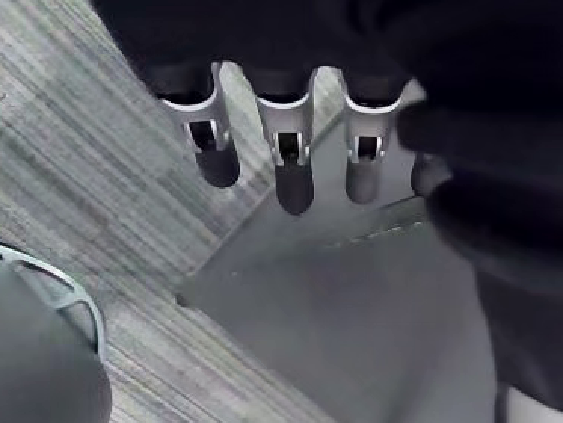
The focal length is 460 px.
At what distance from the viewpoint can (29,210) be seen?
1.864 feet

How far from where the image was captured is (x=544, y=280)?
0.063m

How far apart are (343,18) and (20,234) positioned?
22.48 inches

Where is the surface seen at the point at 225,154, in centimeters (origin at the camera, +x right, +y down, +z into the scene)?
(-1.9, -1.9, 17.2)

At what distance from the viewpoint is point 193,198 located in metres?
0.643

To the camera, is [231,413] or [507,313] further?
[231,413]

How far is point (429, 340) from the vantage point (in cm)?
22.8

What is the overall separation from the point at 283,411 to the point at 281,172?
0.551 metres

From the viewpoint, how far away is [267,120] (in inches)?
6.48

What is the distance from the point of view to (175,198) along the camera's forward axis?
634 mm

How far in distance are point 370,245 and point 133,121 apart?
1.624 ft

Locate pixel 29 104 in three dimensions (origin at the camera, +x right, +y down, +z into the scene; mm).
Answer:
(-278, -115, 584)

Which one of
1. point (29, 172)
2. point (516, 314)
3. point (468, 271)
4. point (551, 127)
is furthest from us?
point (29, 172)

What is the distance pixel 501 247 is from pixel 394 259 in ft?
0.432

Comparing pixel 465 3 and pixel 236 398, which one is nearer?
pixel 465 3

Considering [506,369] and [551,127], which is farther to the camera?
[506,369]

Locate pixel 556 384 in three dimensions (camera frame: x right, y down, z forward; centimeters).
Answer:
(5.3, 3.3, 7.9)

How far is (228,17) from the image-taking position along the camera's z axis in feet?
0.282

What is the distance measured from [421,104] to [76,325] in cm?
55.8

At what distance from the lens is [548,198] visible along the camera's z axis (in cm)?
6.0

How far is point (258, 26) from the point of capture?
86 millimetres

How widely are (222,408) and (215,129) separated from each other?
0.544 meters

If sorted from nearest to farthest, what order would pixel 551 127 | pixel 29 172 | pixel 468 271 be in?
pixel 551 127
pixel 468 271
pixel 29 172
